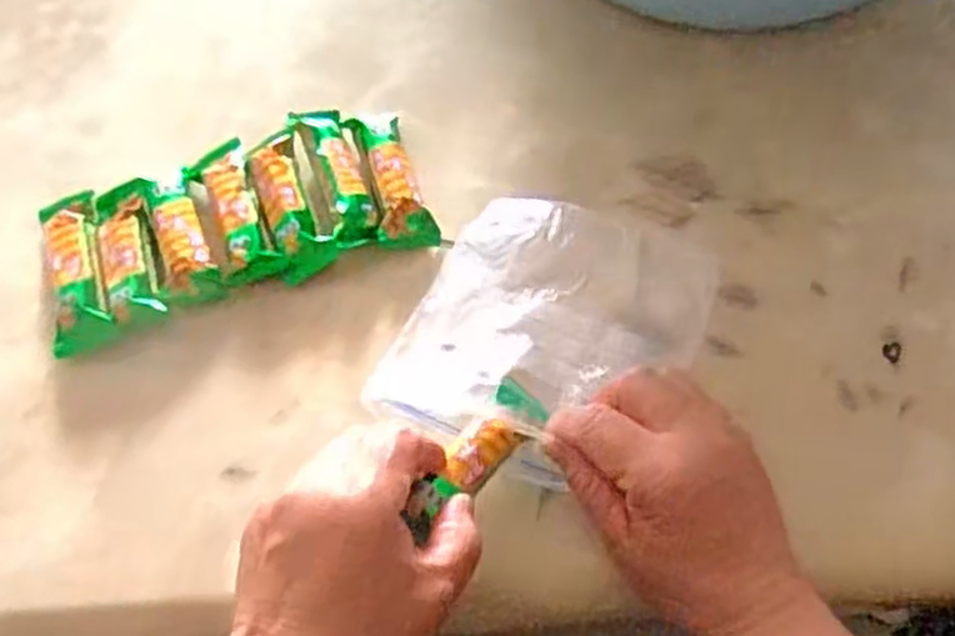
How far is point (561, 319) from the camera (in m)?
0.41
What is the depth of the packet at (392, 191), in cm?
46.3
